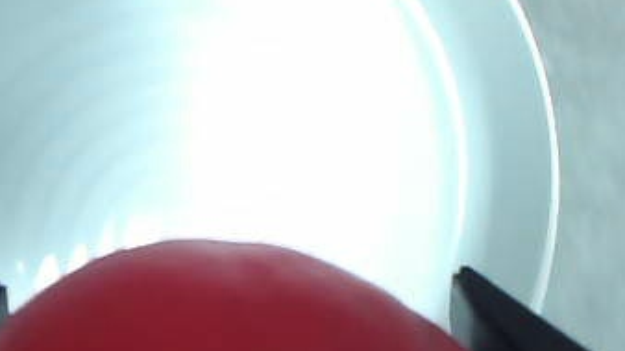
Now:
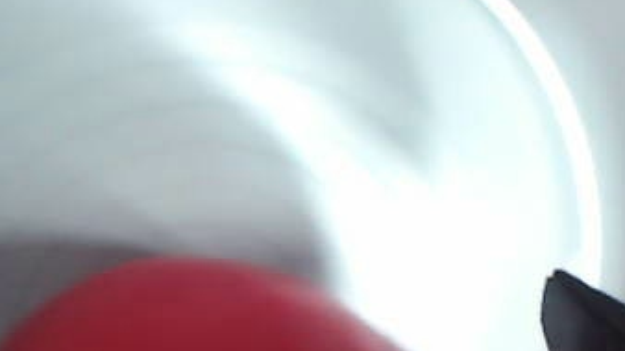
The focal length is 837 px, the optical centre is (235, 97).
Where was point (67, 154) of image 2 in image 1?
[85, 77]
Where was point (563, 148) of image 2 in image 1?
[434, 72]
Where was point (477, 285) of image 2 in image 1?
[380, 177]
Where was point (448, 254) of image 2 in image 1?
[358, 153]
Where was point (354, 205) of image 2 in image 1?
[289, 117]
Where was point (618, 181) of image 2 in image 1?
[473, 95]
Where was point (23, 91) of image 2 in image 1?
[54, 31]
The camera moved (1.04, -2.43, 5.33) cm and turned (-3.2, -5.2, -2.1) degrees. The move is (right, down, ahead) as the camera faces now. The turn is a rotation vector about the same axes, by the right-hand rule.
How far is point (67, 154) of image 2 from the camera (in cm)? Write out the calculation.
Match in image 1: (85, 77)
Lens distortion: small
With the camera's turn undone = (85, 77) rotated by (3.2, 5.2, 2.1) degrees = (164, 27)
Shift in y = 27 - 154 = -127 px
Pixels from centre = 27 - 97 = -70 px
Depth = (focal length * move down - pixels from centre * move ahead) / shift = (837 * (-2.43) - (-70) * 5.33) / (-127) = (-2033.91 - (-373.1)) / (-127) = -1660.81 / (-127) = 13.1 cm
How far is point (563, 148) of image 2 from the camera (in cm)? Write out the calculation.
Match in image 1: (434, 72)
Lens distortion: small
With the camera's turn undone = (434, 72) rotated by (3.2, 5.2, 2.1) degrees = (519, 33)
Shift in y = 33 - 148 = -115 px
Pixels from centre = 33 - 97 = -64 px
Depth = (focal length * move down - pixels from centre * move ahead) / shift = (837 * (-2.43) - (-64) * 5.33) / (-115) = (-2033.91 - (-341.12)) / (-115) = -1692.79 / (-115) = 14.7 cm
